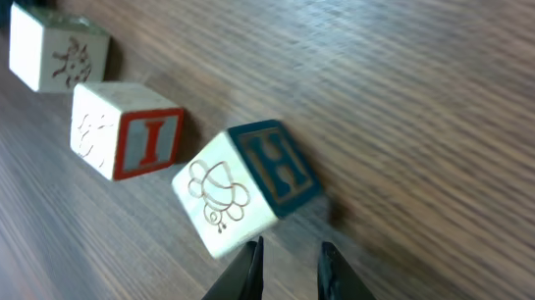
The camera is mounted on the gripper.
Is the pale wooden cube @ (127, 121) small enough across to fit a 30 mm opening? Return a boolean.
false

